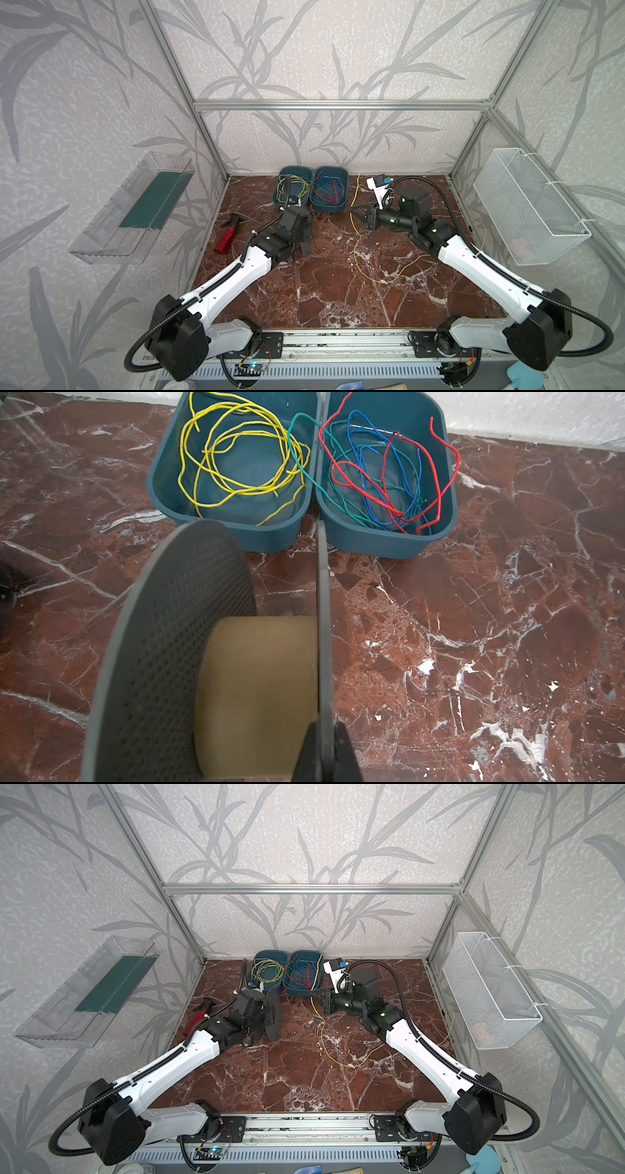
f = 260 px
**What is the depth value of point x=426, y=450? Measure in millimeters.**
356 mm

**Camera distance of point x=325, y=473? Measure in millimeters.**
339 mm

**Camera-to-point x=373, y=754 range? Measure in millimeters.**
246 mm

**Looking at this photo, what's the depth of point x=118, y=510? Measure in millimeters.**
332 mm

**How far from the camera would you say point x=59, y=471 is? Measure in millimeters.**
348 mm

